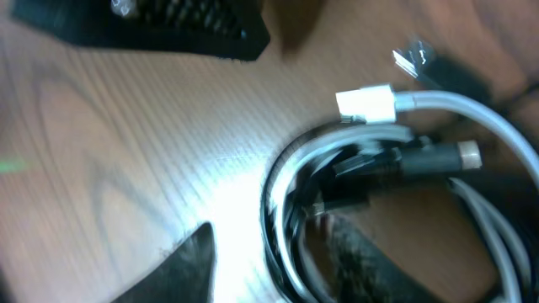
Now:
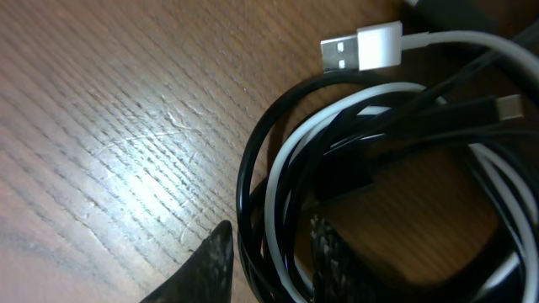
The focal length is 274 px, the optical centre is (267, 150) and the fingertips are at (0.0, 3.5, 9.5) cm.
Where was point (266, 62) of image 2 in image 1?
[316, 111]
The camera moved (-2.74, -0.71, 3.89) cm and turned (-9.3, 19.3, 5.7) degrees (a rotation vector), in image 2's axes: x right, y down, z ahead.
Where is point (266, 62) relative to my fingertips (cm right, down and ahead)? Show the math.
In image 1: (316, 111)
Lens distortion: small
With the camera's turn undone = (316, 111) rotated by (9.3, -19.3, -5.7) degrees = (216, 64)
Shift in x = 216 - 266 = -50 px
Pixels from centre = 216 - 267 = -51 px
Depth = (focal length * move right - pixels from centre * move ahead) / shift = (274 * (-2.74) - (-51) * 3.89) / (-50) = (-750.76 - (-198.39)) / (-50) = -552.37 / (-50) = 11.0 cm
Right of the camera = (x - centre x) * depth / focal length = (266 - 267) * 11.0 / 274 = 0.0 cm
Down from the camera = (y - centre y) * depth / focal length = (62 - 150) * 11.0 / 274 = -3.5 cm
From the fingertips = (right, down, depth) - fingertips = (0.0, -3.5, 11.0) - (0.0, 3.5, 9.5) = (0.0, -7.0, 1.5) cm
If I closed now, would that point be between the fingertips? no
